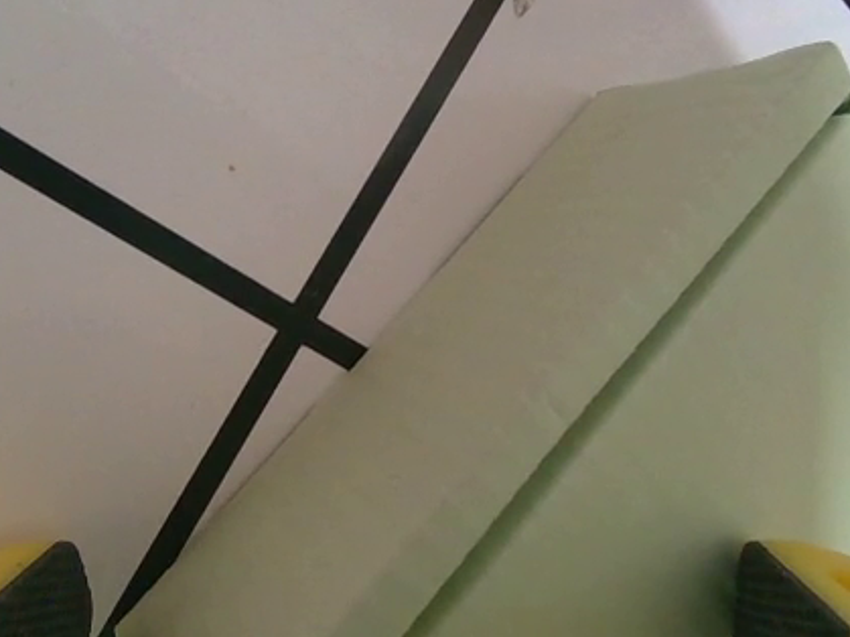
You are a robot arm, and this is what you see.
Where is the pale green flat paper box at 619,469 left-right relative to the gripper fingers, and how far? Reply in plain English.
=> The off-center distance of the pale green flat paper box at 619,469 from the gripper centerline is 0.8 inches to the right.
